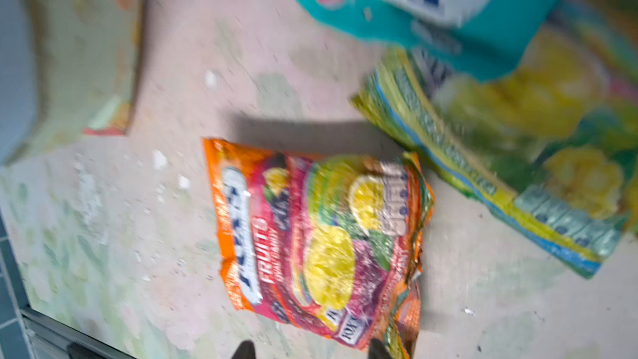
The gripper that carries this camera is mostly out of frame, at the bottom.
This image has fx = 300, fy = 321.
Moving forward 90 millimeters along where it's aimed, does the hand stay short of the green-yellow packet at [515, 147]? no
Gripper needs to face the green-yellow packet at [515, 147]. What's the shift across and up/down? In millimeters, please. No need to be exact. 84 millimeters to the right, 47 millimeters up
